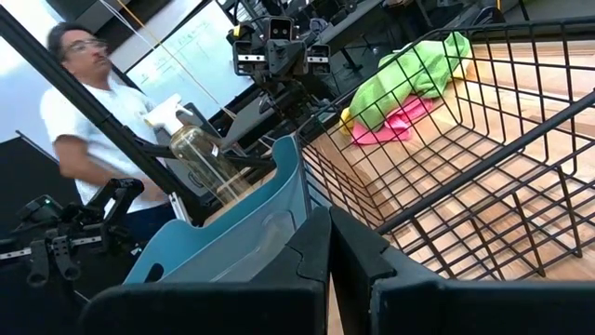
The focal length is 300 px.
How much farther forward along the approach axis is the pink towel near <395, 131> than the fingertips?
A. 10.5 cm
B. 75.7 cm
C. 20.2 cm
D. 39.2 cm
D
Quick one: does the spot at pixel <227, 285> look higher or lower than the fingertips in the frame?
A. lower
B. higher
A
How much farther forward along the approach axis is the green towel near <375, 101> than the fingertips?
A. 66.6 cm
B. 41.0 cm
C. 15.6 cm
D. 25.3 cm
B
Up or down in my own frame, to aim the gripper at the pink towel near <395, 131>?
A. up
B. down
B
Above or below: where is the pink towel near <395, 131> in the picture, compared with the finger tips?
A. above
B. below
A
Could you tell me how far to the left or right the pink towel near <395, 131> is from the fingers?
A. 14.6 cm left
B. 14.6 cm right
B
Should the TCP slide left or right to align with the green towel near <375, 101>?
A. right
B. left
A
